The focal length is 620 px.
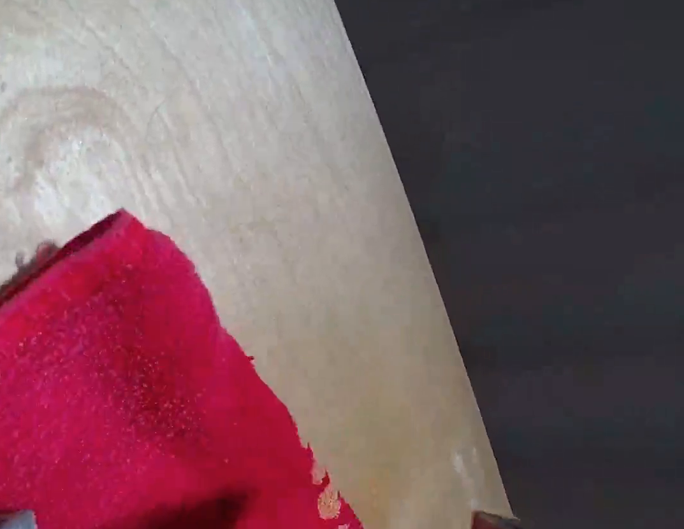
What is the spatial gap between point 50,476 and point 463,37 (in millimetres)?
804

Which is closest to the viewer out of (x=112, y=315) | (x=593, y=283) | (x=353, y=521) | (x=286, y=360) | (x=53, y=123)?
(x=112, y=315)

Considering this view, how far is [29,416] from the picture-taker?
12.4cm

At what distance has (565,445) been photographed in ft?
3.244

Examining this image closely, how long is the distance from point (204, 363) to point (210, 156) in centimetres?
8.8

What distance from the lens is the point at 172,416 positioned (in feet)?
0.491

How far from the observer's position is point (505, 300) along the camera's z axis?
950 millimetres

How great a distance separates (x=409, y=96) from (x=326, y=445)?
0.720 m

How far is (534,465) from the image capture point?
1030 millimetres

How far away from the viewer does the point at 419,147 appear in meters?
0.912

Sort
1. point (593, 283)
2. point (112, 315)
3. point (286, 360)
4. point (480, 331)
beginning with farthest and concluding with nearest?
point (480, 331), point (593, 283), point (286, 360), point (112, 315)

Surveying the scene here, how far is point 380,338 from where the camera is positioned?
288 millimetres

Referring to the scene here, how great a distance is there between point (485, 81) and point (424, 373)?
61.2 cm

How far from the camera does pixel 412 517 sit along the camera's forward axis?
286 millimetres

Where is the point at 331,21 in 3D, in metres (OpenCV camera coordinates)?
(-0.004, -0.116, 0.302)

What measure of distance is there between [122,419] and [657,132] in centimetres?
79.1

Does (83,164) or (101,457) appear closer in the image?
(101,457)

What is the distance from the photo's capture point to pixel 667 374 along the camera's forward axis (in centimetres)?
87.1

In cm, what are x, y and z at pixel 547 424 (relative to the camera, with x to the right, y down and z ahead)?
(33.5, 25.1, 99.3)

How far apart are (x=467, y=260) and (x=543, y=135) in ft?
0.692

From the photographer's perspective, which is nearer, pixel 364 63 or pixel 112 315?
pixel 112 315

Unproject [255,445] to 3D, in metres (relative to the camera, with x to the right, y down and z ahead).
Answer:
(-0.023, 0.050, 0.169)

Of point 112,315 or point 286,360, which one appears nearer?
point 112,315
